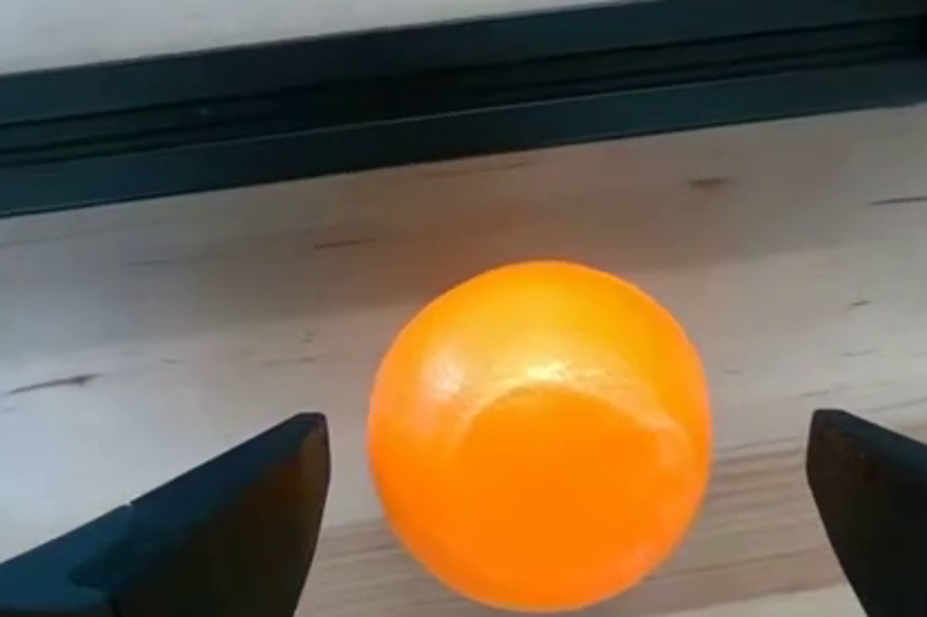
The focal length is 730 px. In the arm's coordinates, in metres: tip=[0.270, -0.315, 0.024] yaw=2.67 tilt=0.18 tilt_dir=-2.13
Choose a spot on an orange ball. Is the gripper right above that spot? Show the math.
Orange ball: at (542, 426)
Spot straight below the gripper: (574, 445)
Gap right in the picture ≈ -0.006 m
Gap up in the picture ≈ 0.009 m
Picture right, in the arm's axes = (cos(yaw), sin(yaw)) = (cos(2.67), sin(2.67)) = (-0.891, 0.454)
Picture up, in the arm's axes = (-sin(yaw), cos(yaw)) = (-0.454, -0.891)
Move = gap right * picture right + gap up * picture up = -0.006 * (-0.891, 0.454) + 0.009 * (-0.454, -0.891) = (0.001, -0.011) m
New position = tip + move = (0.270, -0.315) + (0.001, -0.011) = (0.271, -0.326) m
Distance to move = sqrt(0.001^2 + (-0.011)^2) = 0.011 m
Lined up (within 0.02 m)? 0.011 < 0.02, so yes
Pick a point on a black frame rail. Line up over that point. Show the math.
Black frame rail: at (61, 139)
Spot straight below the gripper: (574, 445)
Gap right in the picture ≈ -0.081 m
Gap up in the picture ≈ 0.046 m
Picture right, in the arm's axes = (cos(yaw), sin(yaw)) = (cos(2.67), sin(2.67)) = (-0.891, 0.454)
Picture up, in the arm's axes = (-sin(yaw), cos(yaw)) = (-0.454, -0.891)
Move = gap right * picture right + gap up * picture up = -0.081 * (-0.891, 0.454) + 0.046 * (-0.454, -0.891) = (0.051, -0.078) m
New position = tip + move = (0.270, -0.315) + (0.051, -0.078) = (0.321, -0.393) m
Distance to move = sqrt(0.051^2 + (-0.078)^2) = 0.093 m
Lined up before moving (within 0.02 m)? 0.093 >= 0.02, so no
